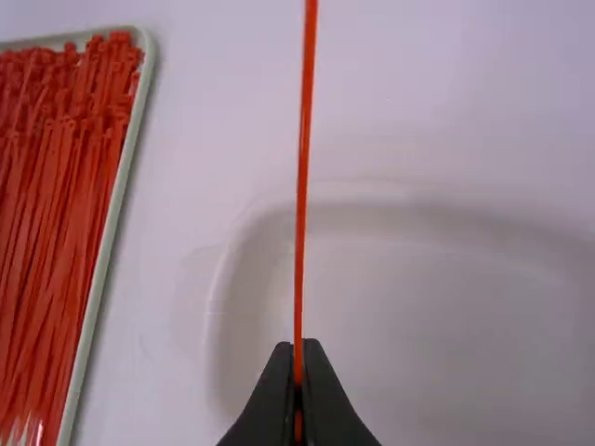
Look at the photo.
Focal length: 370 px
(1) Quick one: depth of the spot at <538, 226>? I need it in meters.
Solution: 0.169
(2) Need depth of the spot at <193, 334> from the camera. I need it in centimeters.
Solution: 24.0
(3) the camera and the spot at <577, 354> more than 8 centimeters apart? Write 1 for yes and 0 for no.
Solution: 1
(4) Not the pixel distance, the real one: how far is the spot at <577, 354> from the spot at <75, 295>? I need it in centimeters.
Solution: 31.2
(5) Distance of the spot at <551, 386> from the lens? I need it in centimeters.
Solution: 16.3
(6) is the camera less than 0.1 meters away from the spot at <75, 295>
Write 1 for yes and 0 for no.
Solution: 0
